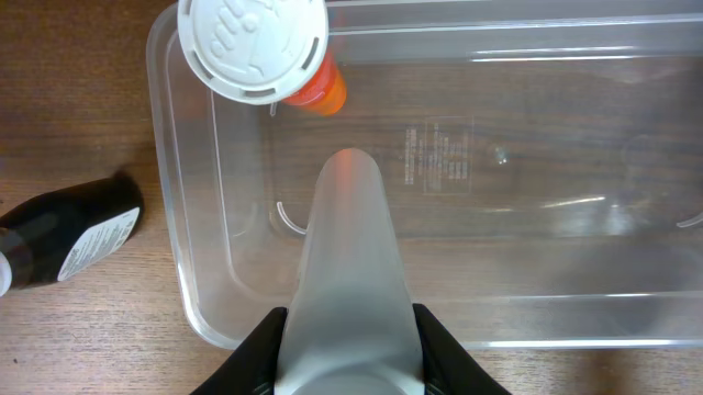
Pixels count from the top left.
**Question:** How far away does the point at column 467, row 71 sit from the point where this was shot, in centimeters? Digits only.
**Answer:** 21.4

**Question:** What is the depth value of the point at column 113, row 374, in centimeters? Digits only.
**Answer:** 26.8

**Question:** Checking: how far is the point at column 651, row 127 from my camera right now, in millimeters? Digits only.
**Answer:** 219

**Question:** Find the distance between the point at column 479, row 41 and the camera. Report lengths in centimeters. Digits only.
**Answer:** 21.0

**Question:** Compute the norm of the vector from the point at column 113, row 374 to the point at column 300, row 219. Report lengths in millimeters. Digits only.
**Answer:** 192

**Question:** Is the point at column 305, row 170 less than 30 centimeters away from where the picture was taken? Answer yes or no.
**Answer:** Yes.

